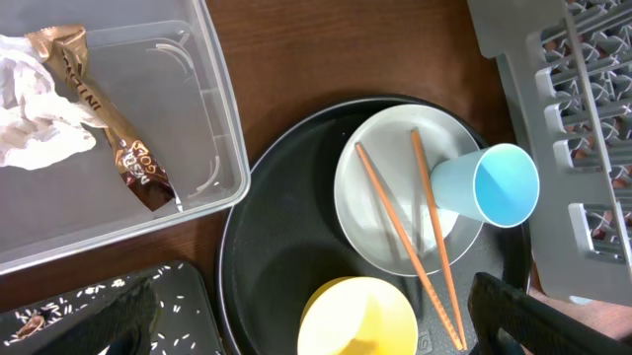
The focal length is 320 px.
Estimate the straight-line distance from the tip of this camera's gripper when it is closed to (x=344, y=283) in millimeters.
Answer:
232

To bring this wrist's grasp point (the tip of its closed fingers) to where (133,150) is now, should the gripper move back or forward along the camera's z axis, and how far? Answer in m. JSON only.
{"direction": "forward", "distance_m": 0.172}

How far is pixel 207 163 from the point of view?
0.319 meters

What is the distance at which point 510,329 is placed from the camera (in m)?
0.078

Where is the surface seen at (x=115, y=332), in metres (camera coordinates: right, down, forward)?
(-0.048, 0.037, 0.075)

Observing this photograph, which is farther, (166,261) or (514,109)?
(514,109)

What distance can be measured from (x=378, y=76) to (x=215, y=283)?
0.284 meters

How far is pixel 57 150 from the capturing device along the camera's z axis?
10.16 inches

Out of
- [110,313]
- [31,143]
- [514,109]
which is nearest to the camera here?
[110,313]

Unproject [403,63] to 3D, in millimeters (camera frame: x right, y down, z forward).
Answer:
(102, -136, 377)

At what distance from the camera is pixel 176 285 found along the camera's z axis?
309mm

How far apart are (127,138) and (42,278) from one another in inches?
6.02

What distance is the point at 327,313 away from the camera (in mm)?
328

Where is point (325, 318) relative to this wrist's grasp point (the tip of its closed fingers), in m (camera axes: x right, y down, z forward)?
(0.010, 0.110, 0.233)

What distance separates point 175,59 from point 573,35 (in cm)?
38.8

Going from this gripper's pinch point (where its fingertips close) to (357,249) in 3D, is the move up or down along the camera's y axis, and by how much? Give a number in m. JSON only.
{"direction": "down", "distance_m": 0.040}

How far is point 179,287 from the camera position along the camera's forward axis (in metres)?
0.310

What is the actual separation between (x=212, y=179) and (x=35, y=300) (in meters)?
0.187

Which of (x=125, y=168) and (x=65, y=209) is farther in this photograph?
(x=65, y=209)

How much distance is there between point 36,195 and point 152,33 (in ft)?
0.602

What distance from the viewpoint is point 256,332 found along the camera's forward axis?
0.324 meters

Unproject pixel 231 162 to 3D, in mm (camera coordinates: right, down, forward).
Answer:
(-85, -16, 319)

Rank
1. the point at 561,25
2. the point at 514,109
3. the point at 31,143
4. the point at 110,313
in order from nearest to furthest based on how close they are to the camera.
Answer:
the point at 110,313 < the point at 31,143 < the point at 561,25 < the point at 514,109

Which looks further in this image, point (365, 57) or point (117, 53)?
point (365, 57)

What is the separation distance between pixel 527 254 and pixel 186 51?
0.445 metres

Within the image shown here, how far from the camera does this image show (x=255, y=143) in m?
0.334

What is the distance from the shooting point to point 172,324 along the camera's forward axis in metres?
0.307
